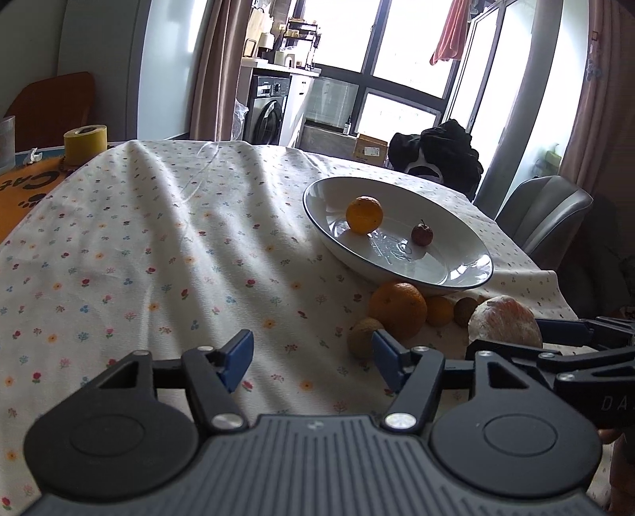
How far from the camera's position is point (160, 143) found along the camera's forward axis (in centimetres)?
43.9

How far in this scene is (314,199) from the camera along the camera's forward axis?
28.9 cm

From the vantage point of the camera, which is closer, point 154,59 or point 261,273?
point 261,273

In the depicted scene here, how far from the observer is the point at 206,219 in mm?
271

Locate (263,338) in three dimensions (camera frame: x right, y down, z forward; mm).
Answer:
(-32, 46, 181)

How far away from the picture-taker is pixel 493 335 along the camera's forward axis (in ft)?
0.460

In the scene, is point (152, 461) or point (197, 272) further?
point (197, 272)

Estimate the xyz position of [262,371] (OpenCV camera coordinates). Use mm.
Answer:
(-29, 61, 160)

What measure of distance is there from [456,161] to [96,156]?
48.53 inches

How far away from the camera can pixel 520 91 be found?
891 mm

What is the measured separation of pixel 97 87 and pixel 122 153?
661mm

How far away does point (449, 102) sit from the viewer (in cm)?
215.6

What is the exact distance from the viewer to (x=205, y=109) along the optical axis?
3.368 ft

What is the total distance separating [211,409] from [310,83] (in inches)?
109.69

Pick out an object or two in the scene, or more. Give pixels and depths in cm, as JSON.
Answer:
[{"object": "brown fruit", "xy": [363, 338], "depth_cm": 17.5}, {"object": "grey chair", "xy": [544, 214], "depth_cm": 89.8}, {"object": "large wrapped pomelo segment", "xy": [504, 322], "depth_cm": 14.9}, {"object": "flowered cloth", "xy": [167, 245], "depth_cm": 22.2}, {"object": "small red fruit", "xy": [422, 234], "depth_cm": 31.1}, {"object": "white blue-rimmed plate", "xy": [457, 261], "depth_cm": 29.2}]

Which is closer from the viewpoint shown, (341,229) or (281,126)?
(341,229)

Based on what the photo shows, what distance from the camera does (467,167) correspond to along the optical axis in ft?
3.589

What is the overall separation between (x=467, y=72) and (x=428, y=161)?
152.0cm
